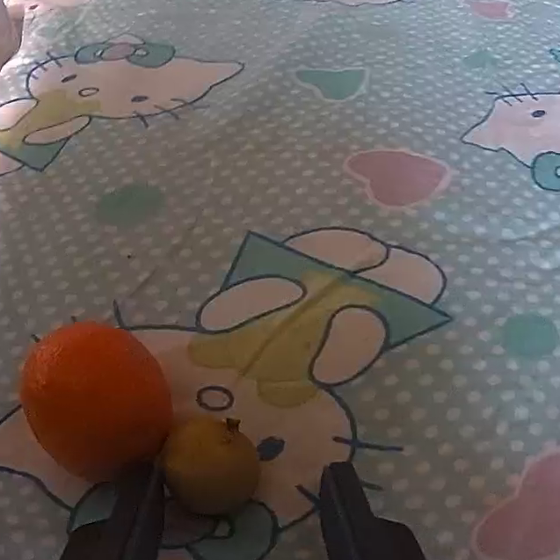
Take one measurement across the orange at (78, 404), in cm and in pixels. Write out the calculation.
Real size ≈ 3.3 cm
Opposite edges: (30, 426), (161, 368)
Apparent size = √((161 - 30)² + (426 - 368)²) = 143 px
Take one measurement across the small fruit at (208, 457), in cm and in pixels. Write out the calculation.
Real size ≈ 2.3 cm
Opposite edges: (196, 418), (226, 513)
Apparent size = √((226 - 196)² + (513 - 418)²) = 100 px
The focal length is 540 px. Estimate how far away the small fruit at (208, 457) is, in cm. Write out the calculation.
Depth = focal length · real size / apparent size = 540 · 2.3 / 100 = 12.4 cm
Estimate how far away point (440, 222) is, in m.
0.159
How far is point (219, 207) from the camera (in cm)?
17.0
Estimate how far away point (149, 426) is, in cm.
11.7
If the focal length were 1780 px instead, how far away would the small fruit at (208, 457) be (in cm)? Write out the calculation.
Depth = focal length · real size / apparent size = 1780 · 2.3 / 100 = 40.9 cm
